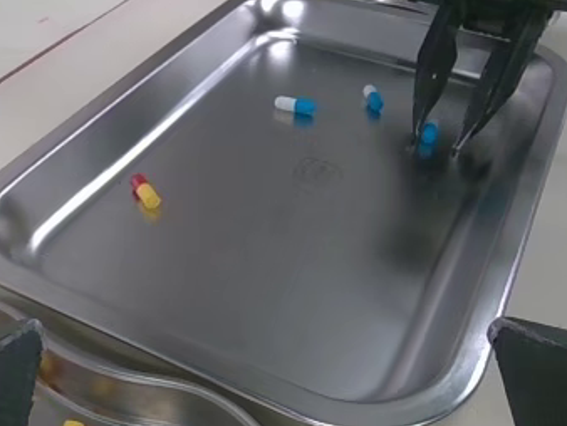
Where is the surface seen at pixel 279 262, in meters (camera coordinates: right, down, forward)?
(-0.002, 0.022, 0.282)

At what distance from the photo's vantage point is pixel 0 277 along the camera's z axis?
22.9 cm

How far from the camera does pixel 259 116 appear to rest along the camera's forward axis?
37.2 cm

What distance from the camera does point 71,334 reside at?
0.221 m

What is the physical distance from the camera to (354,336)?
25.3 centimetres

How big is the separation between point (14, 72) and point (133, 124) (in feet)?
0.351

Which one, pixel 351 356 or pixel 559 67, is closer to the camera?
pixel 351 356

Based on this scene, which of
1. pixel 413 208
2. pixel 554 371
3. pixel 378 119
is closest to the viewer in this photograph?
pixel 554 371

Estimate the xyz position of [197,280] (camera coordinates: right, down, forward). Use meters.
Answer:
(-0.035, 0.028, 0.268)

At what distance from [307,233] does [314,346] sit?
0.213ft

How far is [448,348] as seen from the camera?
23.4cm

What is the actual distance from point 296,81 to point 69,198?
166 mm

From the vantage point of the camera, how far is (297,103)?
1.228 feet

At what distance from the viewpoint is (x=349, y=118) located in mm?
376

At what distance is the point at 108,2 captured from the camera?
1.557ft

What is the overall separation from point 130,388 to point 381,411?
0.259 feet

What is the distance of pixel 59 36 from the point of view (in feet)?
1.411

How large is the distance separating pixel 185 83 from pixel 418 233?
16.2 centimetres

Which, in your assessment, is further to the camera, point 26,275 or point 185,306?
point 185,306

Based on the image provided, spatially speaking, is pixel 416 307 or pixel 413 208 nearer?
pixel 416 307

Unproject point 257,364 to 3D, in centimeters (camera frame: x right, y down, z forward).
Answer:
(-0.9, 5.5, 23.5)

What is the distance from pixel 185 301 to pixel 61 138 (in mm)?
105

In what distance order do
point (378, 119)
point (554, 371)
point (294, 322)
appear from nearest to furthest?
point (554, 371), point (294, 322), point (378, 119)
